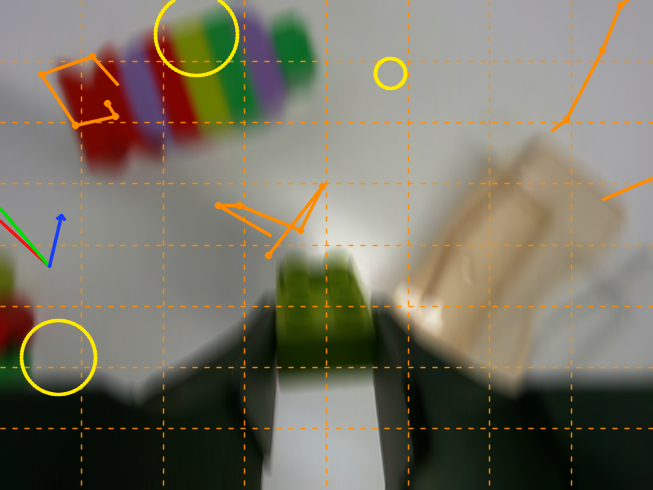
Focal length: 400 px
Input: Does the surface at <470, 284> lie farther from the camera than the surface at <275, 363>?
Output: Yes.
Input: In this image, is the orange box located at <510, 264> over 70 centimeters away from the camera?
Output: No.
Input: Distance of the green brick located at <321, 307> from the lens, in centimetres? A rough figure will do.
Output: About 13 centimeters.
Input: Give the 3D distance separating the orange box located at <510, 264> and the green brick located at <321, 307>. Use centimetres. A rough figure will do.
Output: About 24 centimeters.
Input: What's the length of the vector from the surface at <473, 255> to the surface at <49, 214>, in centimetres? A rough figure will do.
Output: About 31 centimeters.
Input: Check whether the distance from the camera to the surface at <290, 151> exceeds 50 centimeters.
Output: No.
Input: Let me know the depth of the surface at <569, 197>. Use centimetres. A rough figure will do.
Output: About 28 centimeters.
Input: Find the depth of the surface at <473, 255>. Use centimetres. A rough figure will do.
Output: About 32 centimeters.
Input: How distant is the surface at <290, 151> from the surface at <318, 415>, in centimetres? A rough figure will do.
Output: About 20 centimeters.
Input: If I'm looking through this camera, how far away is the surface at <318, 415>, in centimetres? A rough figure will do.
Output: About 31 centimeters.
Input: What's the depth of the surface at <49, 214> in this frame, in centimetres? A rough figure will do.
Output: About 28 centimeters.
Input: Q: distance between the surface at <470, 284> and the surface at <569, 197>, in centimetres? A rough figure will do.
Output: About 9 centimeters.
